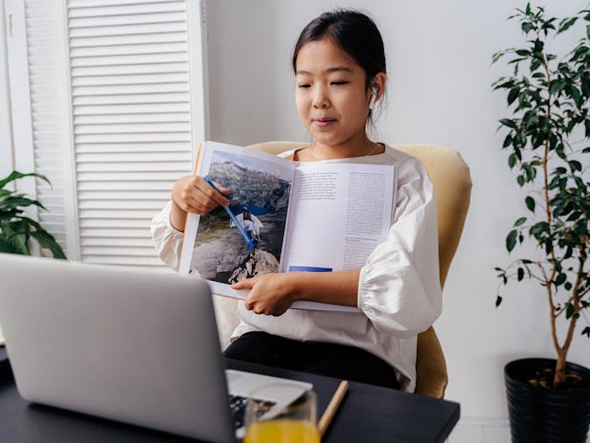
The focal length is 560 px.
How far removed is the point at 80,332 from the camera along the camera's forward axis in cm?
54

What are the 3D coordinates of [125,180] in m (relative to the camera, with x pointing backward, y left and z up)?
(-1.88, 0.58, 0.14)

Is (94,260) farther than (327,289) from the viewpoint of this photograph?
Yes

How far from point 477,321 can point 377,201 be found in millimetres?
1095

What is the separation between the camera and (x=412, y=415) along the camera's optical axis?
58cm

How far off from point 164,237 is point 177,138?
786 millimetres

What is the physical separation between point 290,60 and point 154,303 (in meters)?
1.49

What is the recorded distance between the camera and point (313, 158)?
1170mm

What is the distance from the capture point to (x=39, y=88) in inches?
75.1

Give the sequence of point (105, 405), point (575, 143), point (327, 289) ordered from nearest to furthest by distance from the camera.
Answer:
point (105, 405)
point (327, 289)
point (575, 143)

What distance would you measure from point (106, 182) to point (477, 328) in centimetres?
136

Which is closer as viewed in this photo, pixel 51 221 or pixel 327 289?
pixel 327 289

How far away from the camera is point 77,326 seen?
1.78 feet

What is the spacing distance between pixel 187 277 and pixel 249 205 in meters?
0.47

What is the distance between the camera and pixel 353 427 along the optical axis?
56 cm

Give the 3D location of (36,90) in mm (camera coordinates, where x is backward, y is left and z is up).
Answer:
(-1912, 890, 450)

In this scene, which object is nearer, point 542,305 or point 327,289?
point 327,289

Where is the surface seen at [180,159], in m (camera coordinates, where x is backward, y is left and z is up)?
(-1.84, 0.38, 0.21)

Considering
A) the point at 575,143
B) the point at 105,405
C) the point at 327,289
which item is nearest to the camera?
the point at 105,405

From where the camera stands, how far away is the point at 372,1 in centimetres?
179

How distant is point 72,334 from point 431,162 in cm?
91

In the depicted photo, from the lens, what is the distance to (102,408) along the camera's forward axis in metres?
0.57

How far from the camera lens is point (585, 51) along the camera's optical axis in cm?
149
